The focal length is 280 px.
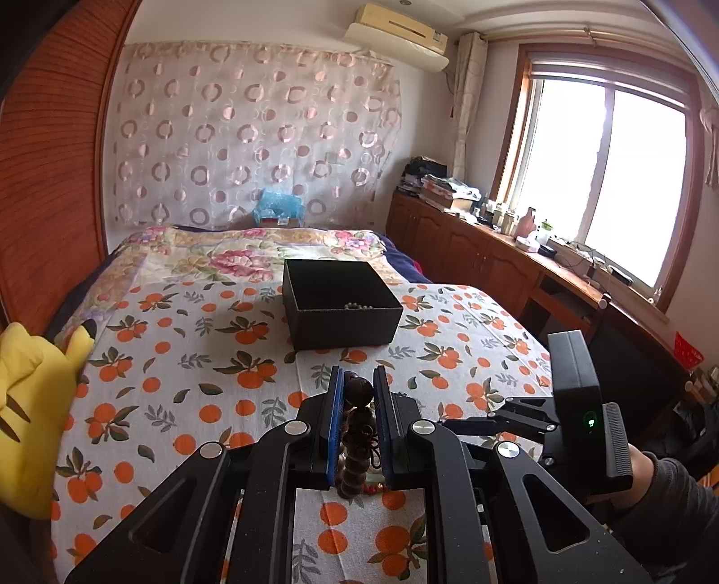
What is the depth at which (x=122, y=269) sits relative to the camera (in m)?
0.754

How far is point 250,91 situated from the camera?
140.5 cm

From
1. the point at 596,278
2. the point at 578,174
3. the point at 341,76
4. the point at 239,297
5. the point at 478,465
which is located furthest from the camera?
the point at 341,76

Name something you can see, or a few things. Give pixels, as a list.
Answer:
- black box (342, 303)

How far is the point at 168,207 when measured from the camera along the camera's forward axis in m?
1.614

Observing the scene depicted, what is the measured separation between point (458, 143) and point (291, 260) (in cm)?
214.8

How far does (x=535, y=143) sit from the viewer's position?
151.0 centimetres

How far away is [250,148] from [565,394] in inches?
84.90

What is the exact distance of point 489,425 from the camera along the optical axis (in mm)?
217

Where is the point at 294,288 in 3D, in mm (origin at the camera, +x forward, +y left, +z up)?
(392, 93, 25)

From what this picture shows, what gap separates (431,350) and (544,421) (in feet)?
0.620

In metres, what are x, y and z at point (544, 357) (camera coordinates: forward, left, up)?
(0.399, -0.324, -0.090)

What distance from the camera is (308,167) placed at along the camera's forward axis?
1931 millimetres

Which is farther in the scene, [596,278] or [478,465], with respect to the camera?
[596,278]

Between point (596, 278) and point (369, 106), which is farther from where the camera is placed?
point (369, 106)

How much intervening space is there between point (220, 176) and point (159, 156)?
529 mm

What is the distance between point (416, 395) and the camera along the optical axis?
0.944ft

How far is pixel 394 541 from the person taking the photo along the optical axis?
0.489 ft
